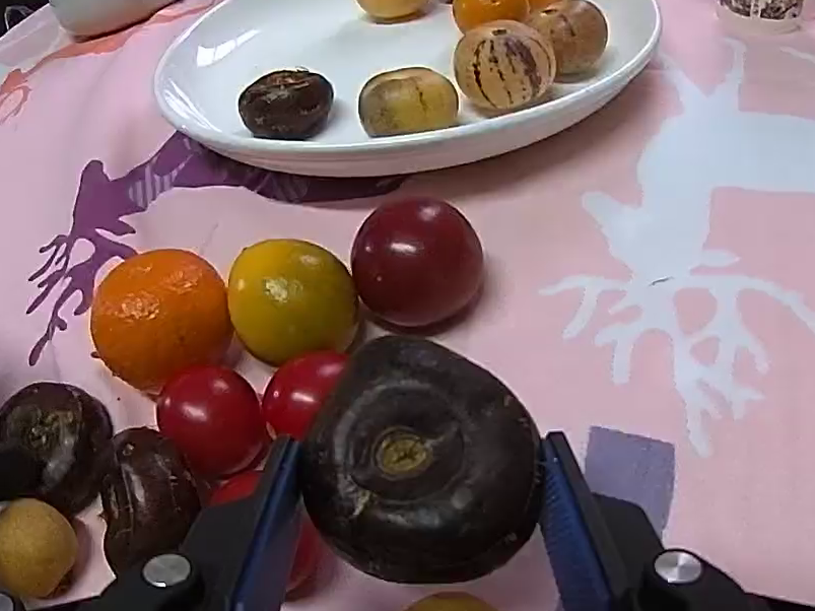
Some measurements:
Width across the dark round fruit near <418, 452>, please. (Unit: inches) Just the number. Answer: 1.8
What's the z-distance of the dark round fruit near <418, 452> from the camera? (Unit: inches) Just the number. Answer: 4.2
Camera-to-white plate near <299, 16> range? (Unit: inches) Just the number. Answer: 14.2
